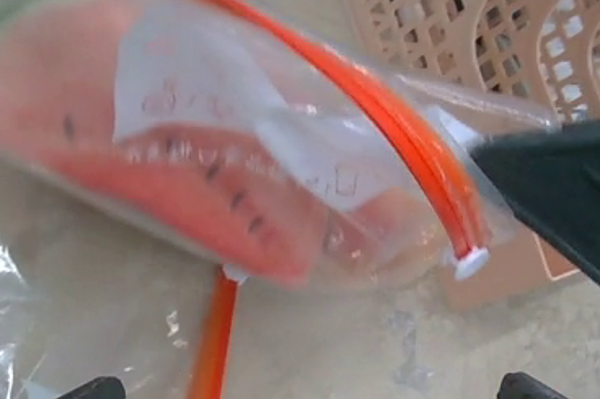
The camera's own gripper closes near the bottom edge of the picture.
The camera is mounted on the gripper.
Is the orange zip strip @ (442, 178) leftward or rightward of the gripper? Right.
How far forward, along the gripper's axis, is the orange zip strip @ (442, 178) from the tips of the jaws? Around 6.1 centimetres.
